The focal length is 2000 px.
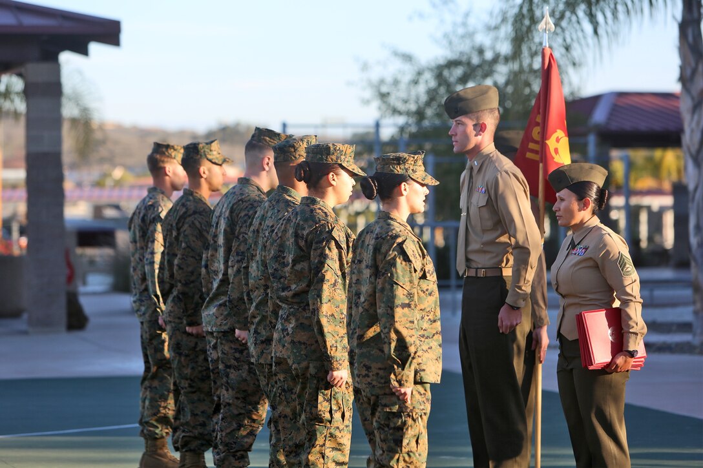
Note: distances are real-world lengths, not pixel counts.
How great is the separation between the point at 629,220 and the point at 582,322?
2121 cm

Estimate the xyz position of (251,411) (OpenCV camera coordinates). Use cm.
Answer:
(-58, 103, 1154)

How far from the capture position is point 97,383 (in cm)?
2062

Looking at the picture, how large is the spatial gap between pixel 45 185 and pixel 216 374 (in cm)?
1668

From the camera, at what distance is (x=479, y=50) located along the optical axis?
54281mm

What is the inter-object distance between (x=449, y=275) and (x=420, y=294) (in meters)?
39.2

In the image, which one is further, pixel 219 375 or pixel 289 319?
pixel 219 375

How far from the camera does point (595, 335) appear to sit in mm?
9695

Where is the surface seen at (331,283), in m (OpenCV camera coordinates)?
(-0.09, 0.23, 9.53)

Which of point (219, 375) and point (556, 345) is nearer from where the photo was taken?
point (219, 375)

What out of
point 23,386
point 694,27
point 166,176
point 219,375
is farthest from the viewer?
point 694,27

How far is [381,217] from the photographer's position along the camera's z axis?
32.8 ft

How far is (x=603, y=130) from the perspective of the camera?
52.2m

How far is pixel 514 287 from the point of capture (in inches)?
409

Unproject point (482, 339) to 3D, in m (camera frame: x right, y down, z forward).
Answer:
(0.71, 0.57, 10.74)

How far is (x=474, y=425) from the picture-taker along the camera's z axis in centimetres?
1113

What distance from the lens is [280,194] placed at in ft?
35.3

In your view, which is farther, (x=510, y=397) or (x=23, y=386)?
(x=23, y=386)

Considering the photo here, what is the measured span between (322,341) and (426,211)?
132 ft

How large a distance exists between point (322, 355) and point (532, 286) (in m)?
1.72

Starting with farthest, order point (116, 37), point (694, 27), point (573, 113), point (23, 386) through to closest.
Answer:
1. point (573, 113)
2. point (116, 37)
3. point (694, 27)
4. point (23, 386)

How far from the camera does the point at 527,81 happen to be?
3091 centimetres

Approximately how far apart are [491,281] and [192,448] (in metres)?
2.57
